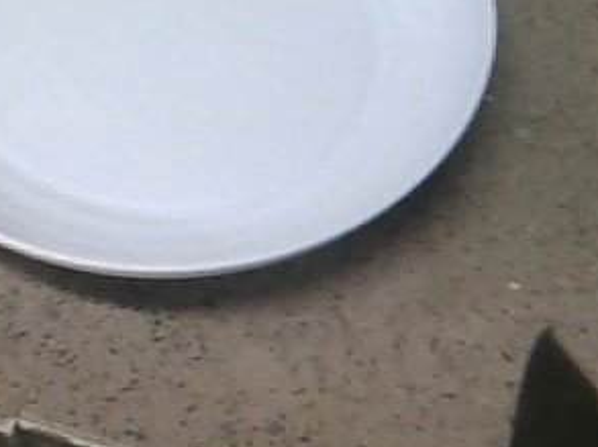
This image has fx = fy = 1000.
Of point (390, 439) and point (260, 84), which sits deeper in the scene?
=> Point (260, 84)
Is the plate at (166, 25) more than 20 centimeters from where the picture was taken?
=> Yes
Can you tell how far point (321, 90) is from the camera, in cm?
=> Around 35.5 centimeters
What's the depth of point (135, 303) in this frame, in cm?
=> Around 31.2 centimeters
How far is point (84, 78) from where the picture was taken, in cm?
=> Around 34.9 centimeters
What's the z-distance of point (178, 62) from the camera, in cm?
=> Around 35.7 centimeters
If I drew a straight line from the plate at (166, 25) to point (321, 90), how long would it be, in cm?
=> Around 6.3 centimeters
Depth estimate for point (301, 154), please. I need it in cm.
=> Around 33.9 centimeters
